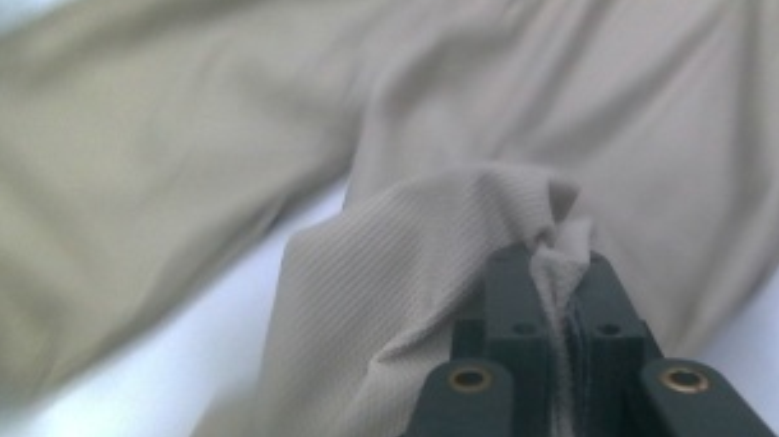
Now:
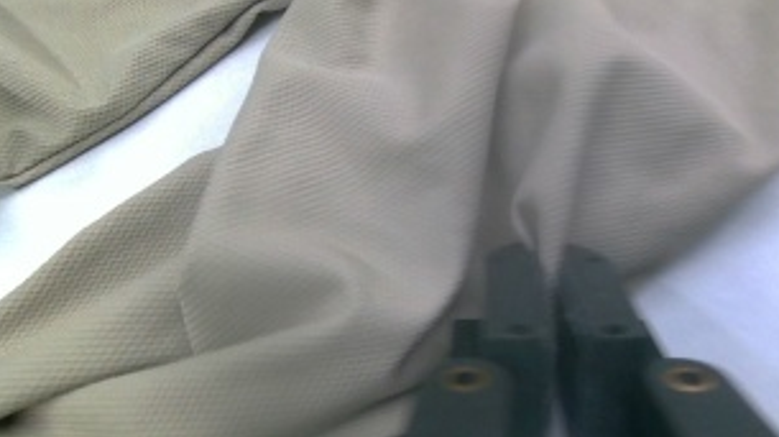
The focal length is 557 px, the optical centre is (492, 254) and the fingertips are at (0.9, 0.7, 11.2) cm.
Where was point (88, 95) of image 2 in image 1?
[123, 296]
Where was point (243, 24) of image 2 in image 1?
[273, 214]
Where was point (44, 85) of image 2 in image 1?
[81, 292]
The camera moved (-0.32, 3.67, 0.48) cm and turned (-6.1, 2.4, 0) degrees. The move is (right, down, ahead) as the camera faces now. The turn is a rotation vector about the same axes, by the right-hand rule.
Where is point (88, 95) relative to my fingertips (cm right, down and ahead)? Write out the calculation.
Match in image 1: (123, 296)
Lens distortion: small
Corrected for the turn = (123, 296) rotated by (6.1, -2.4, 0) degrees = (89, 237)
Shift in y = 237 - 95 = 142 px
Pixels from centre = 237 - 254 = -17 px
Depth = (focal length * move down - pixels from centre * move ahead) / shift = (557 * 3.67 - (-17) * 0.48) / 142 = (2044.19 - (-8.16)) / 142 = 2052.35 / 142 = 14.5 cm
Right of the camera ≈ -10.7 cm
Down from the camera ≈ -4.2 cm
From the fingertips = (right, down, depth) - fingertips = (-10.7, -4.2, 14.5) - (0.9, 0.7, 11.2) = (-11.6, -4.9, 3.3) cm
Would closing now pinch that exact spot? no
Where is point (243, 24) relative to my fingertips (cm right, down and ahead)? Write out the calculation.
Match in image 1: (273, 214)
Lens distortion: small
Corrected for the turn = (273, 214) rotated by (6.1, -2.4, 0) degrees = (242, 152)
Shift in y = 152 - 24 = 128 px
Pixels from centre = 152 - 254 = -102 px
Depth = (focal length * move down - pixels from centre * move ahead) / shift = (557 * 3.67 - (-102) * 0.48) / 128 = (2044.19 - (-48.96)) / 128 = 2093.15 / 128 = 16.4 cm
Right of the camera = (x - centre x) * depth / focal length = (243 - 492) * 16.4 / 557 = -7.3 cm
Down from the camera = (y - centre y) * depth / focal length = (24 - 254) * 16.4 / 557 = -6.8 cm
From the fingertips = (right, down, depth) - fingertips = (-7.3, -6.8, 16.4) - (0.9, 0.7, 11.2) = (-8.2, -7.5, 5.2) cm
Would closing now pinch that exact spot? no
